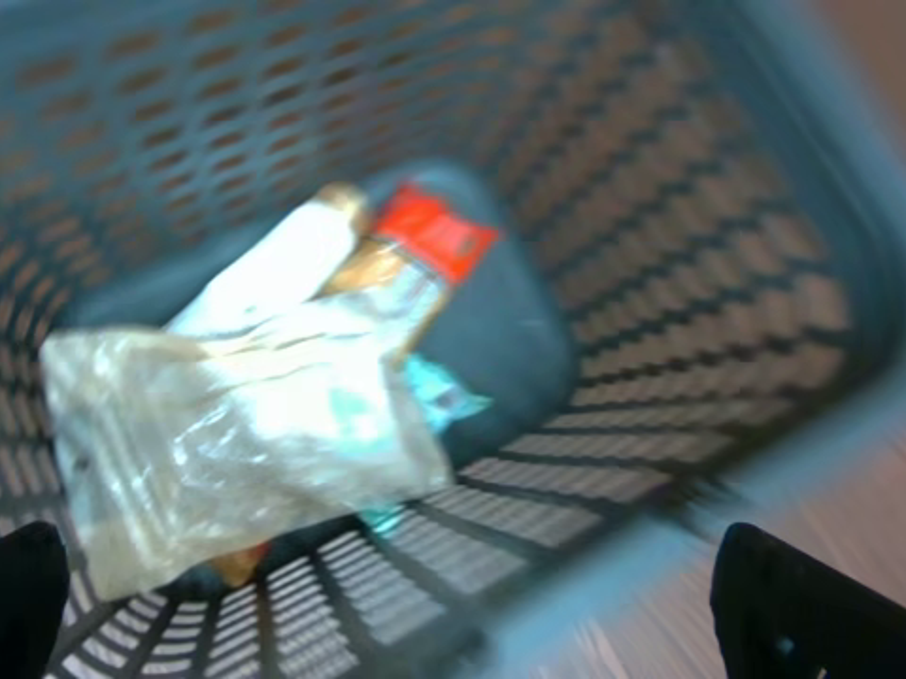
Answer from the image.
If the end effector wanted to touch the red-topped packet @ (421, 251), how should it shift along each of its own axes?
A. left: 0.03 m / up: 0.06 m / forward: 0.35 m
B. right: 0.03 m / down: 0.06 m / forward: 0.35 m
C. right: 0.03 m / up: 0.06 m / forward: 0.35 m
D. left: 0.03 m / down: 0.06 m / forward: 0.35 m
B.
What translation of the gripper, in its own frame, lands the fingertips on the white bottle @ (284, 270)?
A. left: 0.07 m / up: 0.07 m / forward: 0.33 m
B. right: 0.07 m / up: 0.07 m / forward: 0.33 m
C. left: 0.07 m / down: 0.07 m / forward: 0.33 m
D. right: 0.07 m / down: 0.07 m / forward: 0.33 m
C.
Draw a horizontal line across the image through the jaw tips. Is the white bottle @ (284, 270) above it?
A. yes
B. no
A.
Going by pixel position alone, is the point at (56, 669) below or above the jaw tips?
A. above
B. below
B.
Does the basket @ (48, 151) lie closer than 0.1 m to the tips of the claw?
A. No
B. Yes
A.
